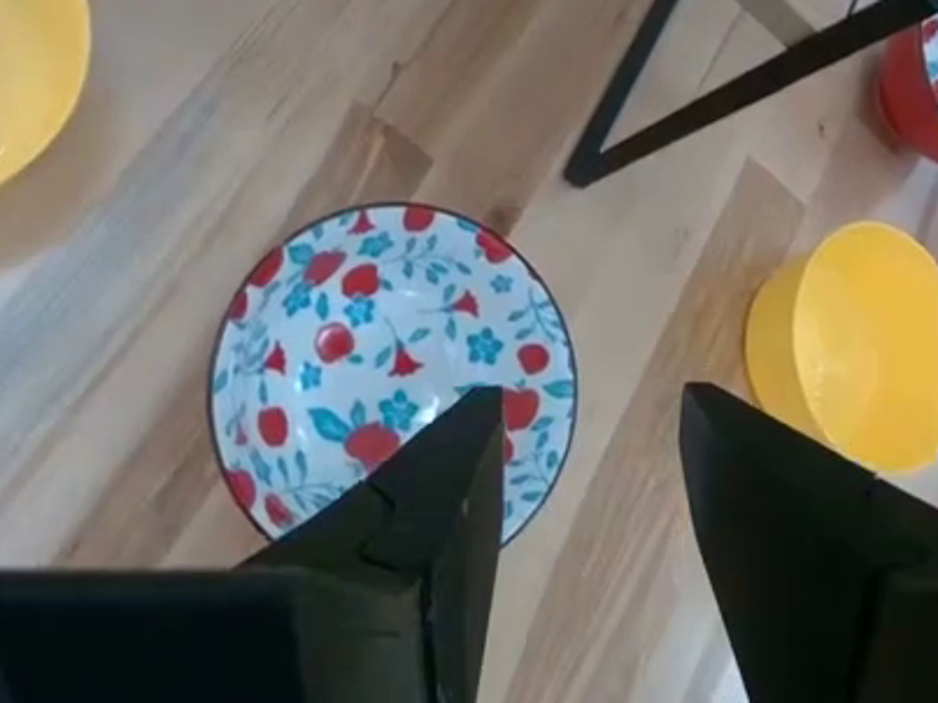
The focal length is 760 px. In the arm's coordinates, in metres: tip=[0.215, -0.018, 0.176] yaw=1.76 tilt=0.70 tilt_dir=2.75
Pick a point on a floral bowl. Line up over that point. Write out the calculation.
Floral bowl: at (392, 382)
Where the gripper would land: (348, 446)
Offset right in the image ≈ 0.016 m
Offset up in the image ≈ 0.023 m
Image right, in the arm's axes = (cos(yaw), sin(yaw)) = (cos(1.76), sin(1.76)) = (-0.188, 0.982)
Image up, in the arm's axes = (-sin(yaw), cos(yaw)) = (-0.982, -0.188)
Move = offset right * image right + offset up * image up = 0.016 * (-0.188, 0.982) + 0.023 * (-0.982, -0.188) = (-0.026, 0.011) m
Target = tip + move = (0.215, -0.018) + (-0.026, 0.011) = (0.189, -0.007) m
Length of the move = sqrt((-0.026)^2 + 0.011^2) = 0.028 m
Lined up before the move (within 0.02 m)? 0.028 >= 0.02, so no
